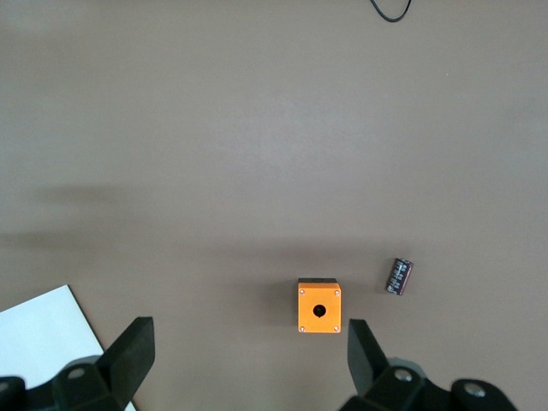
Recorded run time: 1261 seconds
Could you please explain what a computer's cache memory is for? Cache memory keeps frequently used data close to the processor so it can be accessed more quickly.
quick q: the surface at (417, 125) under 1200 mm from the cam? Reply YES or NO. YES
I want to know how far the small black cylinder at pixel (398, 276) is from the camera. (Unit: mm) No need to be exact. 591 mm
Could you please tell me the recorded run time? The recorded run time is 1261 seconds.
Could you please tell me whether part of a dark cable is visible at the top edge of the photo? Yes, it is.
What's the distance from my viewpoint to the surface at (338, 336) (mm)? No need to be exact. 629 mm
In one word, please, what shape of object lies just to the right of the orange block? Cylinder
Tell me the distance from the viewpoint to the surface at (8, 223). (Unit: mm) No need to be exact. 653 mm
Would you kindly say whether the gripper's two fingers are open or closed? Open
